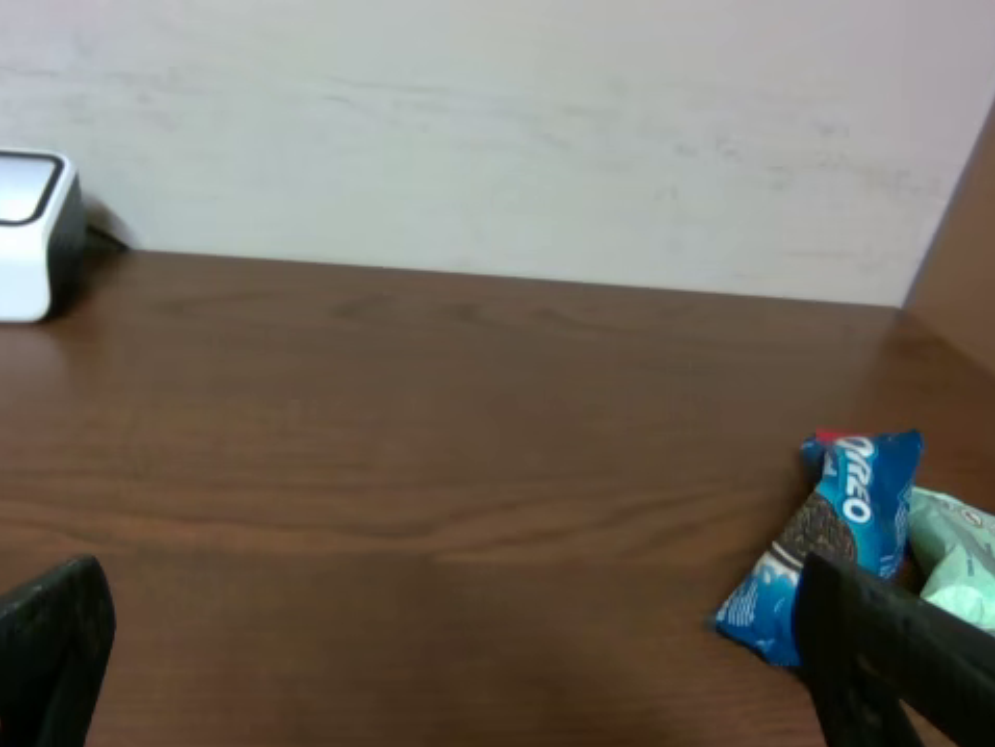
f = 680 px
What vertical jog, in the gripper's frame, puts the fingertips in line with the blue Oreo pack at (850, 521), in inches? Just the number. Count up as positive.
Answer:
-4.9
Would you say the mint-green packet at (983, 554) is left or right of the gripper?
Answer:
right
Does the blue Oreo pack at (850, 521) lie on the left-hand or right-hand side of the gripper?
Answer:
right
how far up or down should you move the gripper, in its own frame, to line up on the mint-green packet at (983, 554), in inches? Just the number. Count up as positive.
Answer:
-6.0
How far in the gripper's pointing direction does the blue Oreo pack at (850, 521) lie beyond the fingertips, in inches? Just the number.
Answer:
7.4
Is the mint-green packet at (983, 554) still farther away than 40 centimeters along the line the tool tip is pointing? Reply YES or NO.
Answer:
NO
